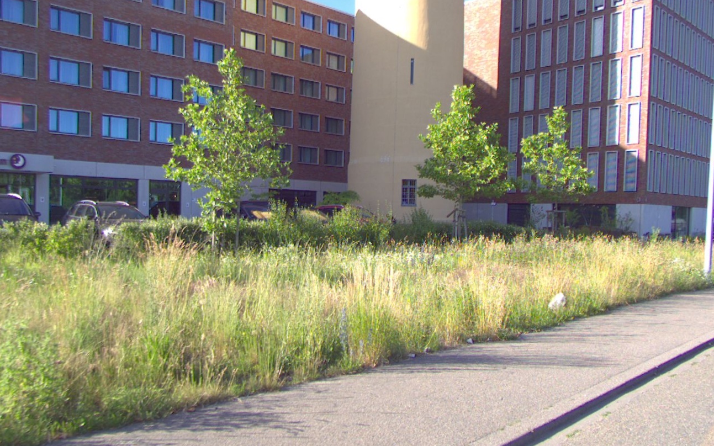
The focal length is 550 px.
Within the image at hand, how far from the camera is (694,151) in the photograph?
161 feet

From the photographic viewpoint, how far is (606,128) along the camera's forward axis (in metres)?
44.7

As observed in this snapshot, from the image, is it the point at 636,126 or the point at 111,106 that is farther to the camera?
the point at 636,126

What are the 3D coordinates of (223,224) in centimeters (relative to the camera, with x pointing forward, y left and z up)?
(1421, 353, -5)

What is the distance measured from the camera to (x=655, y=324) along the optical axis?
8.95 m

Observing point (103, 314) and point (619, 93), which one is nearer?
point (103, 314)

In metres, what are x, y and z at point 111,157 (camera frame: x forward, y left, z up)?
(34.14, 16.04, 4.13)

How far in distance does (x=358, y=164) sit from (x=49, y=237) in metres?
31.7

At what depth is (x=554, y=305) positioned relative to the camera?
9482 millimetres

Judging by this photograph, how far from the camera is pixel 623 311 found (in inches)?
397

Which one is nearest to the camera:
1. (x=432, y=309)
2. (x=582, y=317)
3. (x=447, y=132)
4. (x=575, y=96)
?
(x=432, y=309)

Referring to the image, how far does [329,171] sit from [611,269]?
4309 cm

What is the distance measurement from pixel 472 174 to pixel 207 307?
15204 millimetres

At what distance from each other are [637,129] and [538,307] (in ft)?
130

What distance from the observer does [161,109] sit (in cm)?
3651

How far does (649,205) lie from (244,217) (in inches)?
1431

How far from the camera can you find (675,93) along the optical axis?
45.6 meters

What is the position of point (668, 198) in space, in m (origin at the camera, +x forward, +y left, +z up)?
(45.51, -23.70, 1.79)

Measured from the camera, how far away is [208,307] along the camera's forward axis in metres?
6.68

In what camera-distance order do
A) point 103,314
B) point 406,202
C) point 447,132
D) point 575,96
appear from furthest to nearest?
point 575,96
point 406,202
point 447,132
point 103,314

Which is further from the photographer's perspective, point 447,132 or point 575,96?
point 575,96

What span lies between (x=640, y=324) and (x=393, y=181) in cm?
3179

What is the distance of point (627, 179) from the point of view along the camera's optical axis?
43.6 metres
